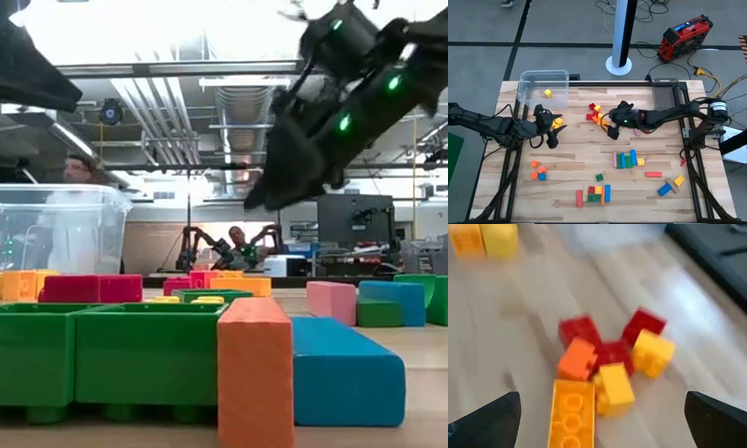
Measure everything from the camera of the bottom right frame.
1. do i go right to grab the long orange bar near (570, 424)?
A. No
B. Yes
A
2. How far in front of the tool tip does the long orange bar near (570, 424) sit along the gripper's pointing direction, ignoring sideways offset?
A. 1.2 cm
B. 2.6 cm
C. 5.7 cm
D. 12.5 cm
C
